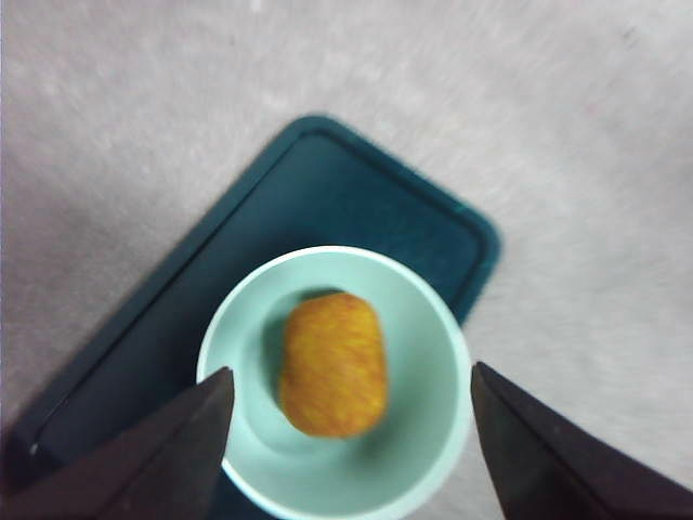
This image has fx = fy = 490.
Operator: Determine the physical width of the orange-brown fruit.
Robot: approx. 0.052 m
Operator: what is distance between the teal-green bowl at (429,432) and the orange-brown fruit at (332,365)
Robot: approx. 0.055 m
